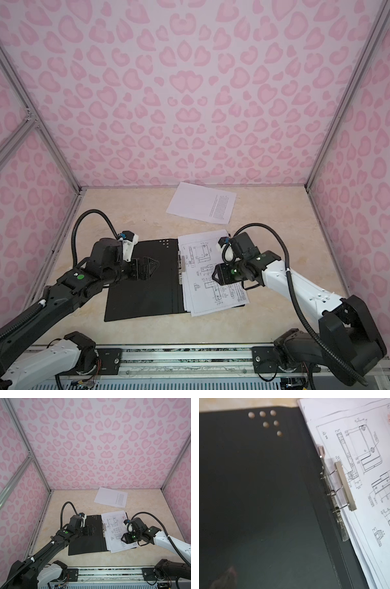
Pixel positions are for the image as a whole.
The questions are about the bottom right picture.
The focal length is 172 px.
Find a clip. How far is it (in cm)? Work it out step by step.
Pixel: (344, 485)
Edges: (327, 495), (349, 487)
Size in pixels = √((349 − 327)² + (495 − 487)²) = 23 px
Real size ≈ 3.3 cm
Depth = focal length × real size / size in pixels = 172 × 3.3 / 23 = 24.7 cm
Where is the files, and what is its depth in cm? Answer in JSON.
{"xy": [382, 485], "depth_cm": 29.8}
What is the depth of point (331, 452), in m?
0.27
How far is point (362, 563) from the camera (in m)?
0.25
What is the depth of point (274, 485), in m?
0.22
